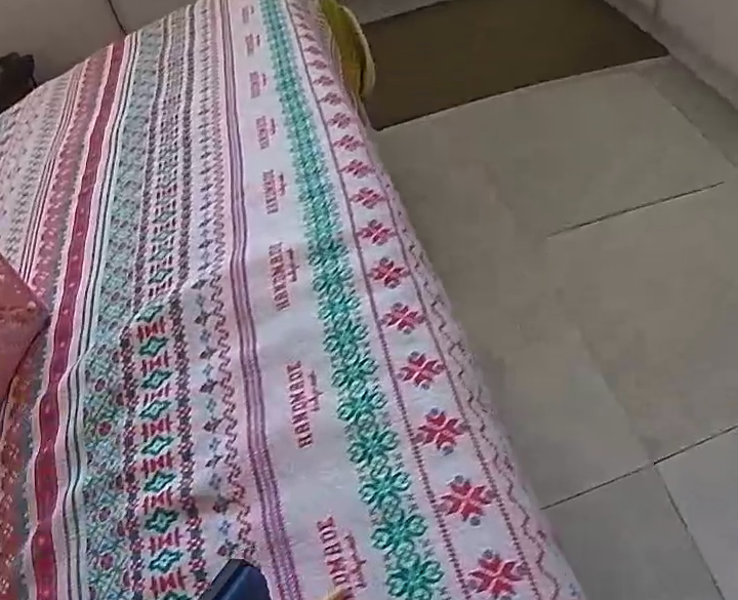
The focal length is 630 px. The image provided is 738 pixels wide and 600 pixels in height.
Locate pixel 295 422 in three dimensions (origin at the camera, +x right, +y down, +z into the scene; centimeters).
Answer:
(-2.8, 4.5, 23.5)

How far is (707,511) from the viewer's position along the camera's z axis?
0.45m

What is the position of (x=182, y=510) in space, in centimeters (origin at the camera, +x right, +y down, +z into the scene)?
(-7.5, 7.7, 22.9)

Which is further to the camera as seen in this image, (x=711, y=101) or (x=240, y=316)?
(x=711, y=101)

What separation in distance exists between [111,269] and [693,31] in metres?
0.77

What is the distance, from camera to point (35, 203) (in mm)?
435

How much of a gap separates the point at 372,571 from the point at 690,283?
0.53m

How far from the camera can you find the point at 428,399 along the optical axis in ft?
0.74

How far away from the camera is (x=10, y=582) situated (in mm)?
232

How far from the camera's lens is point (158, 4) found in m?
1.00

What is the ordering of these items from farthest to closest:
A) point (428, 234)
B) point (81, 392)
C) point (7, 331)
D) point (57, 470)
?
point (428, 234) → point (7, 331) → point (81, 392) → point (57, 470)

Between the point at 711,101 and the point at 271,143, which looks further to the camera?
the point at 711,101

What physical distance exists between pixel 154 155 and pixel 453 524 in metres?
0.34

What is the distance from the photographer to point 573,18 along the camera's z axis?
1007 millimetres

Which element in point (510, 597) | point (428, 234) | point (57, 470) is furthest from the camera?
point (428, 234)

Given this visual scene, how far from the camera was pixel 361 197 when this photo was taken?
314 millimetres

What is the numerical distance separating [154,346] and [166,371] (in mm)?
17

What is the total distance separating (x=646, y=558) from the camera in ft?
1.44

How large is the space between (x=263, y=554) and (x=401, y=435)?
0.212 feet

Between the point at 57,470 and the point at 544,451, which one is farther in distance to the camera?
the point at 544,451

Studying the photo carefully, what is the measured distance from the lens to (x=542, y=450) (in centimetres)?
52.8

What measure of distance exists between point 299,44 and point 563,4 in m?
0.80

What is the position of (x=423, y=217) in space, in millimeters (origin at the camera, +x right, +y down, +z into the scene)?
(64, -98, 756)
